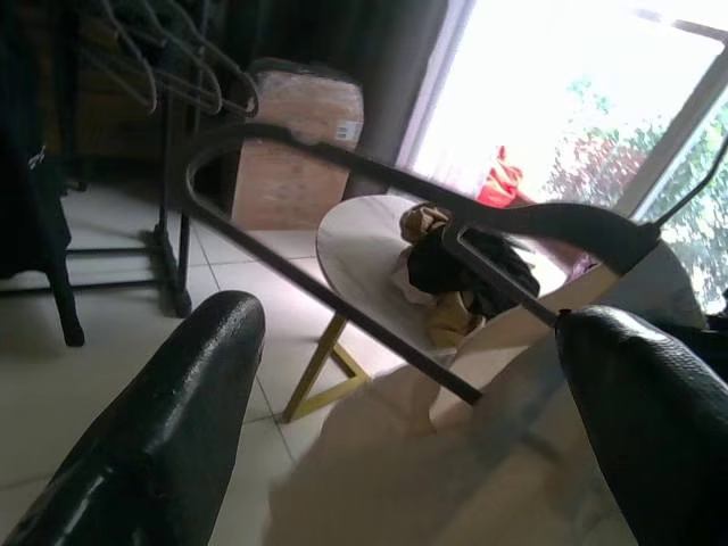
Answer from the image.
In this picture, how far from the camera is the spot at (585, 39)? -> 108.0 centimetres
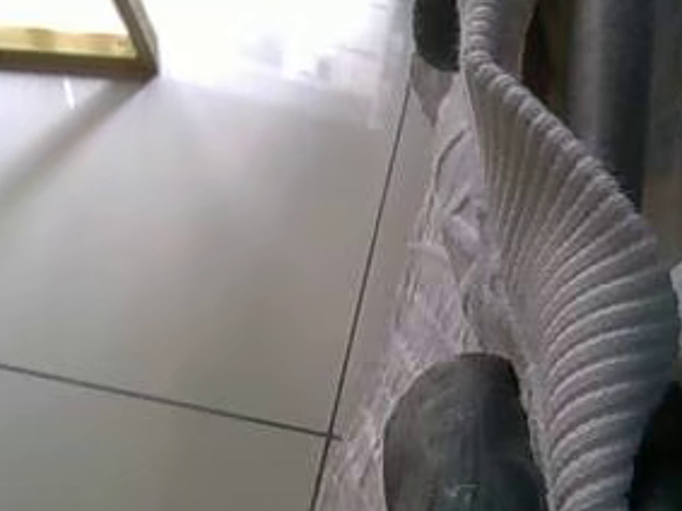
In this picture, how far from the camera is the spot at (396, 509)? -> 6.8 centimetres
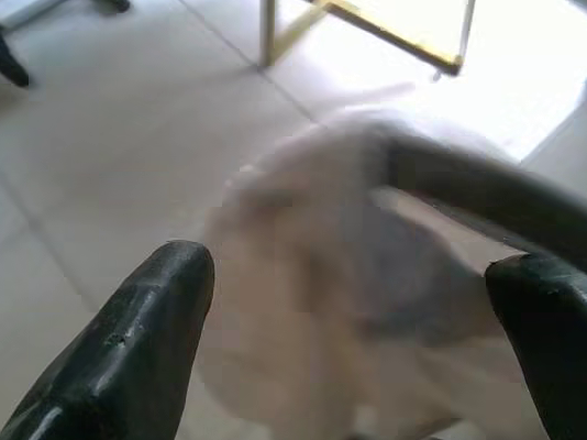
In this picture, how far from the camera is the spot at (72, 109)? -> 90.1 centimetres
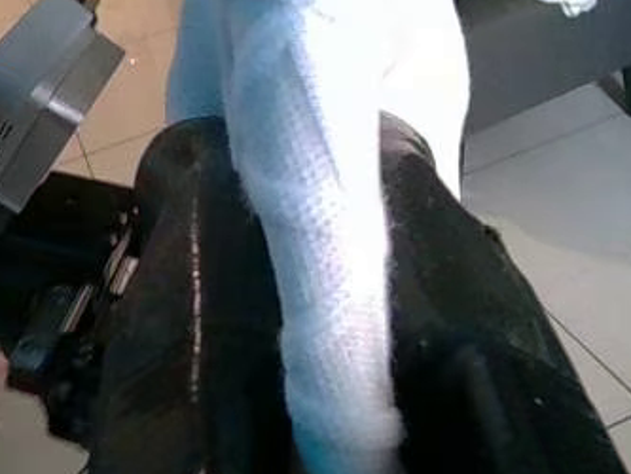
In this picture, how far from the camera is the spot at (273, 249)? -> 7.0 centimetres
